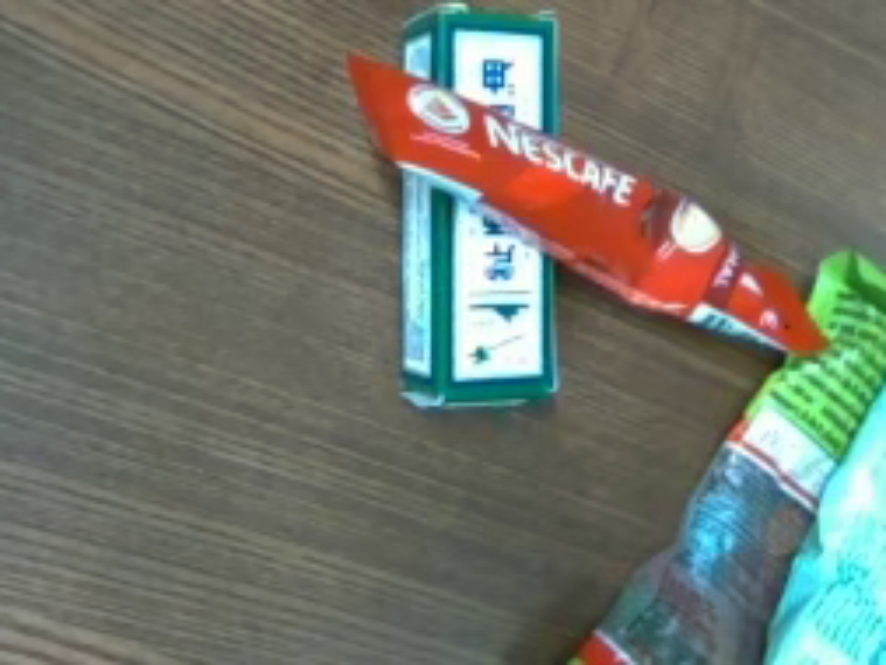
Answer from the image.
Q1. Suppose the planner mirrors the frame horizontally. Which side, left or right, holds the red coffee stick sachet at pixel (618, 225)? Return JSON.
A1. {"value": "left"}

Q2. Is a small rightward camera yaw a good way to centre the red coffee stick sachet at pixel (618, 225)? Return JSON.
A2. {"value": "yes"}

